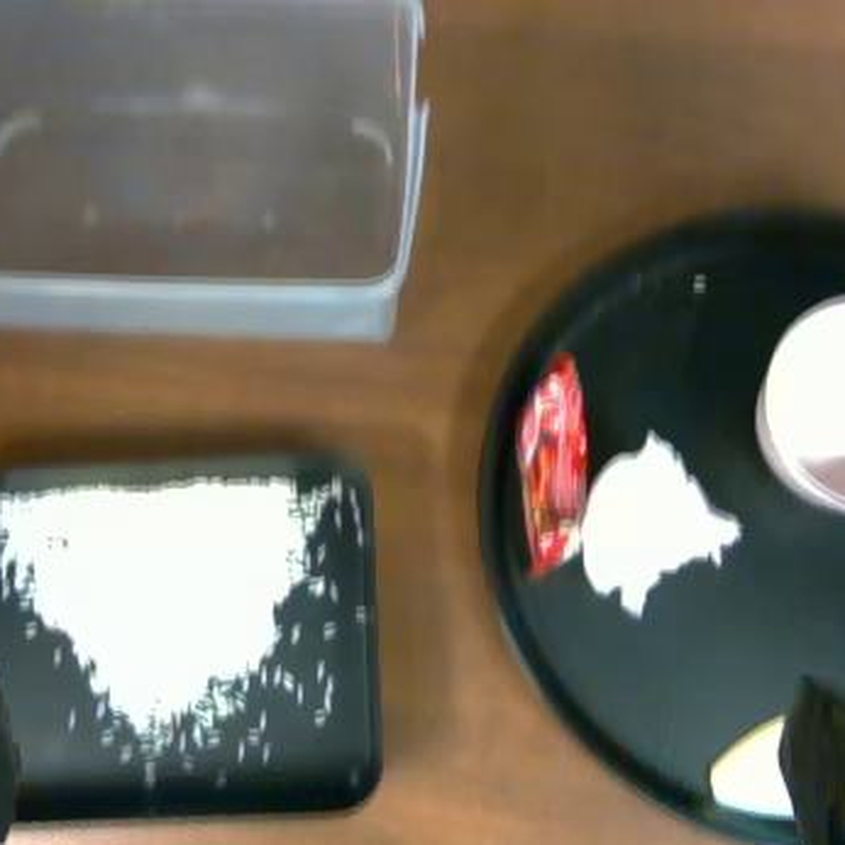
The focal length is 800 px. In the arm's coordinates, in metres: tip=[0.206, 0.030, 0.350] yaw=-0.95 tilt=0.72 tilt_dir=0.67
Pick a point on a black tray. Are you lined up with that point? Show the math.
Black tray: at (282, 758)
Going straight down, the gripper lands at: (430, 666)
Gap right in the picture ≈ -0.081 m
Gap up in the picture ≈ -0.049 m
Picture right, in the arm's axes = (cos(yaw), sin(yaw)) = (cos(-0.95), sin(-0.95)) = (0.582, -0.813)
Picture up, in the arm's axes = (-sin(yaw), cos(yaw)) = (0.813, 0.582)
Move = gap right * picture right + gap up * picture up = -0.081 * (0.582, -0.813) + (-0.049) * (0.813, 0.582) = (-0.087, 0.037) m
Goal = tip + move = (0.206, 0.030) + (-0.087, 0.037) = (0.119, 0.067) m
Distance to move = sqrt((-0.087)^2 + 0.037^2) = 0.095 m
Lined up (within 0.02 m)? 0.095 >= 0.02, so no
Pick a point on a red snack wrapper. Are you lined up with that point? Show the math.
Red snack wrapper: at (553, 428)
Going straight down, the gripper lands at: (430, 666)
Gap right in the picture ≈ 0.067 m
Gap up in the picture ≈ 0.127 m
Picture right, in the arm's axes = (cos(yaw), sin(yaw)) = (cos(-0.95), sin(-0.95)) = (0.582, -0.813)
Picture up, in the arm's axes = (-sin(yaw), cos(yaw)) = (0.813, 0.582)
Move = gap right * picture right + gap up * picture up = 0.067 * (0.582, -0.813) + 0.127 * (0.813, 0.582) = (0.142, 0.019) m
Goal = tip + move = (0.206, 0.030) + (0.142, 0.019) = (0.348, 0.049) m
Distance to move = sqrt(0.142^2 + 0.019^2) = 0.143 m
Lined up (within 0.02 m)? 0.143 >= 0.02, so no
